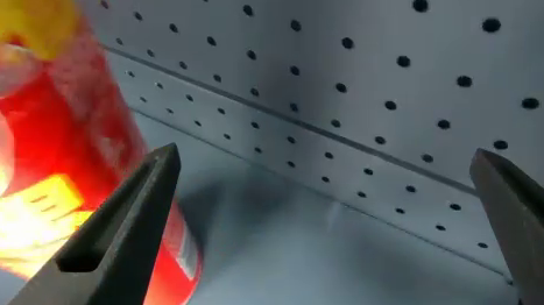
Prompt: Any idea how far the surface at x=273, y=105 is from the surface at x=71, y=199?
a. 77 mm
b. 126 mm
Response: b

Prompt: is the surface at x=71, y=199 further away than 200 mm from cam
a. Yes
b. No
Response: b

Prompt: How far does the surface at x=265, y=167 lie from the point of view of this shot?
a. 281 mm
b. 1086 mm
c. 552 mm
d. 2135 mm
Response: a

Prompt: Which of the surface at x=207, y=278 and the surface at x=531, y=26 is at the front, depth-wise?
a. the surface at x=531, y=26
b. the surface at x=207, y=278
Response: a

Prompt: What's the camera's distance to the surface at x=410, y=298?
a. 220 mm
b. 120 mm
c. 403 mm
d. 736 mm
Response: a

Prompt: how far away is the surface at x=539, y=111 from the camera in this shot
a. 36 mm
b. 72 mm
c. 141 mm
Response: c

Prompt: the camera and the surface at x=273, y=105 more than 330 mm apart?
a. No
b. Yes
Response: a

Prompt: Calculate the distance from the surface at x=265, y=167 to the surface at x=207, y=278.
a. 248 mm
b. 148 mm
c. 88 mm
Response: c

